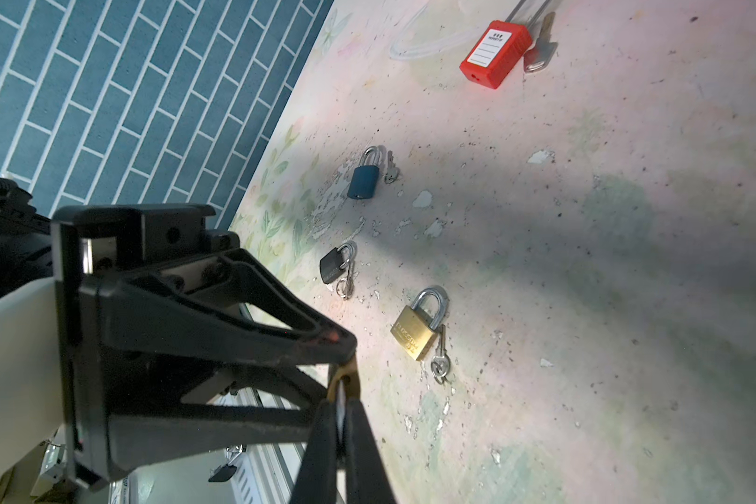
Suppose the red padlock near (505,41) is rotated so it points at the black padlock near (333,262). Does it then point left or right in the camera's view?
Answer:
left
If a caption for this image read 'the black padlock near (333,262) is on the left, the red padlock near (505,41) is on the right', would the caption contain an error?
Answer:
no
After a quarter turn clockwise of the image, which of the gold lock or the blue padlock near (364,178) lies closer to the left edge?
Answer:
the gold lock
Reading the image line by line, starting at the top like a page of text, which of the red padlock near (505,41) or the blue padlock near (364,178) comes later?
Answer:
the blue padlock
